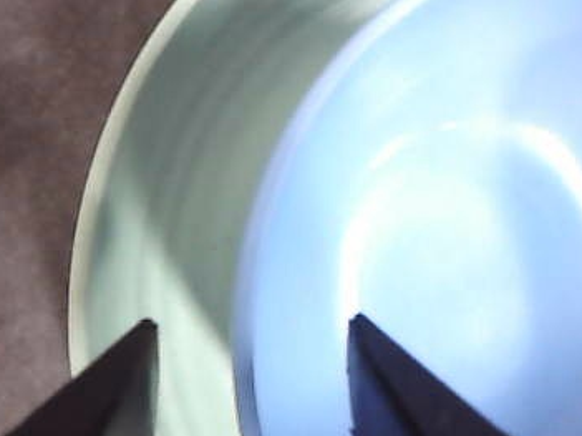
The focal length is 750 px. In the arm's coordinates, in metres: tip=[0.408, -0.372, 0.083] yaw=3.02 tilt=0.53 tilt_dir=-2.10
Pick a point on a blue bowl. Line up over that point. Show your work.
Blue bowl: at (521, 174)
Spot straight below the gripper: (262, 339)
Error right in the picture ≈ 0.075 m
Error up in the picture ≈ 0.033 m
Picture right, in the arm's axes = (cos(yaw), sin(yaw)) = (cos(3.02), sin(3.02)) = (-0.993, 0.121)
Picture up, in the arm's axes = (-sin(yaw), cos(yaw)) = (-0.121, -0.993)
Move = error right × picture right + error up × picture up = 0.075 × (-0.993, 0.121) + 0.033 × (-0.121, -0.993) = (-0.078, -0.024) m
New position = tip + move = (0.408, -0.372) + (-0.078, -0.024) = (0.330, -0.396) m
Distance to move = √((-0.078)² + (-0.024)²) = 0.082 m
Lined up before moving (within 0.02 m)? 0.082 ≥ 0.02, so no
